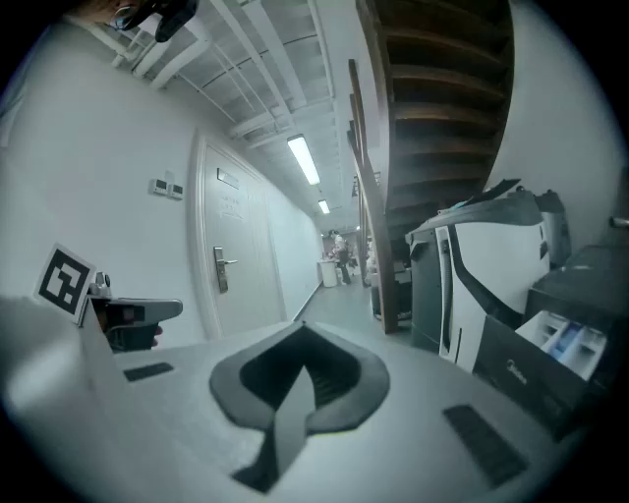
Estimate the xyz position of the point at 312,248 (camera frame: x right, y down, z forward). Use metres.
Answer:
(0.124, -0.091, 3.920)

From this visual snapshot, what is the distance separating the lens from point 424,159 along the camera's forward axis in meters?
0.932

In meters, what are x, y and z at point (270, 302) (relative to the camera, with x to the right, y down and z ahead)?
(-0.409, 0.568, 1.591)

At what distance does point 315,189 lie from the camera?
10.965 ft

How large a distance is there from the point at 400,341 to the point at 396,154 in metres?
1.626

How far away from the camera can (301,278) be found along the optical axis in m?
2.752

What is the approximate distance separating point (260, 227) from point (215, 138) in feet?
3.336

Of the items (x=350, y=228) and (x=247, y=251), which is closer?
(x=247, y=251)

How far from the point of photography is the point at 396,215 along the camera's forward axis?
1.426 m

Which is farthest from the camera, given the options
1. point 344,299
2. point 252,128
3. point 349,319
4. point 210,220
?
point 344,299

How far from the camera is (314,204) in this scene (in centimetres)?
408.0

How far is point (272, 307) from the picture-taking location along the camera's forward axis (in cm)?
160.5

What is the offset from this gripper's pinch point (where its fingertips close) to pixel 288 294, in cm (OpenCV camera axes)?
(-26.5, 56.5, 198.0)

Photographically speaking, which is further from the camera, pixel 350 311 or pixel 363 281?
pixel 363 281

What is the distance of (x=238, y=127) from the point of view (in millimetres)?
1127

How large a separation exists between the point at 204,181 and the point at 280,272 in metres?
1.378

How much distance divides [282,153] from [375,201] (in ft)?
5.252

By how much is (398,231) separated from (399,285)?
62.7 cm

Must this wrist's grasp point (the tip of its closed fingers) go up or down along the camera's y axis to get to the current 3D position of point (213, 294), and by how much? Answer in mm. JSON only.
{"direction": "down", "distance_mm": 240}

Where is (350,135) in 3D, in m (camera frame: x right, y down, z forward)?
(0.502, -1.359, 1.435)

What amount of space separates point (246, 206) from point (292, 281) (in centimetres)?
133.6

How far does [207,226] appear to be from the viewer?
0.929 m

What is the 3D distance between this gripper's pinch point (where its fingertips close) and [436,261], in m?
0.736

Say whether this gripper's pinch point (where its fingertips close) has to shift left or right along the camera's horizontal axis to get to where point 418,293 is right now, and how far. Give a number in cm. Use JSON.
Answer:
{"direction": "right", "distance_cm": 64.7}

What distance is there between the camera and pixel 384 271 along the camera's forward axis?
1393mm

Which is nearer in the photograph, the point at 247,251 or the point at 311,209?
the point at 247,251

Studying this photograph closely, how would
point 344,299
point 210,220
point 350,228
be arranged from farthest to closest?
point 350,228
point 344,299
point 210,220
